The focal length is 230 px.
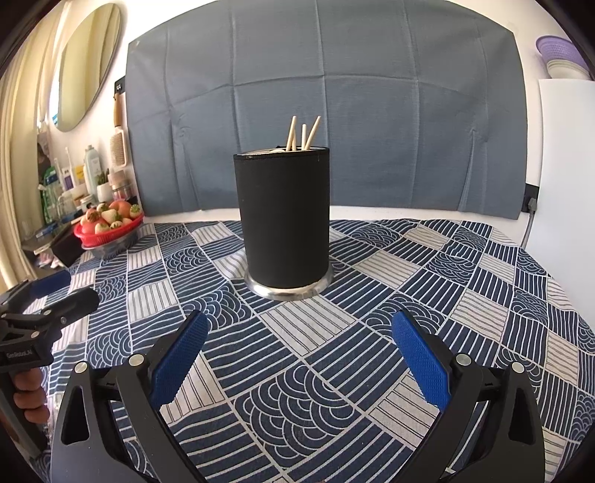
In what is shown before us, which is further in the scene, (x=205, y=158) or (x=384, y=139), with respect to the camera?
(x=205, y=158)

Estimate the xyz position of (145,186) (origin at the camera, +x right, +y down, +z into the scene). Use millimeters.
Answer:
(-459, -185, 565)

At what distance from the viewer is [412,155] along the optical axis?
1.424ft

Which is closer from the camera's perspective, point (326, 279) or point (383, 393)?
point (383, 393)

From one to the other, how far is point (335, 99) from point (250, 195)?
34.5cm

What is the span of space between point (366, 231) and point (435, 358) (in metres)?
0.36

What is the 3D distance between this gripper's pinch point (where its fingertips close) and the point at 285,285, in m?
0.13

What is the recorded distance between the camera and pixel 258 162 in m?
0.20

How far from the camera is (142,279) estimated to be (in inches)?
11.81

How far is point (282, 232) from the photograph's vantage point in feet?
0.75

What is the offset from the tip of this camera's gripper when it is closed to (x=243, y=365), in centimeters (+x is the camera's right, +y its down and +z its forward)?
(-4.8, 6.6, 4.8)

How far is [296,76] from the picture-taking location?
0.39 metres

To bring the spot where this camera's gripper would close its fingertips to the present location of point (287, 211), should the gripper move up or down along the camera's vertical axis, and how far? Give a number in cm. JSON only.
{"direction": "up", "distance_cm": 7.1}

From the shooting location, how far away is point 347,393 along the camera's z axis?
5.85 inches

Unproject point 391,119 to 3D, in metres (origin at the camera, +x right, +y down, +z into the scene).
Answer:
(0.203, -0.275, 0.405)

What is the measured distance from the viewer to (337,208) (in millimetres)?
518

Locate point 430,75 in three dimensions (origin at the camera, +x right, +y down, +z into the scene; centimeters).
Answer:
(29.9, -38.3, 33.5)

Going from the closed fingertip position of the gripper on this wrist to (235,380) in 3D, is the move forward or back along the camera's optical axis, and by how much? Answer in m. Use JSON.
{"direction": "forward", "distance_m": 0.033}

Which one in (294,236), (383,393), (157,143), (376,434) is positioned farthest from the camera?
(157,143)

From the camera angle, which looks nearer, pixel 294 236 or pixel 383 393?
pixel 383 393

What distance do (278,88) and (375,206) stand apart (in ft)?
1.14

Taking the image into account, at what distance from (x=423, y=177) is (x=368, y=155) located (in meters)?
0.14

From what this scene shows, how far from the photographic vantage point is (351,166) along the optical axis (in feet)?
1.54

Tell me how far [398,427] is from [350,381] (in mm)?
57

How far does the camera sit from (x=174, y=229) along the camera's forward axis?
473 mm

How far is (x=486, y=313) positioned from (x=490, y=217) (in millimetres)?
426

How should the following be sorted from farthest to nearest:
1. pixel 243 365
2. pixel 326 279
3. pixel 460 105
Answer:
pixel 460 105
pixel 326 279
pixel 243 365
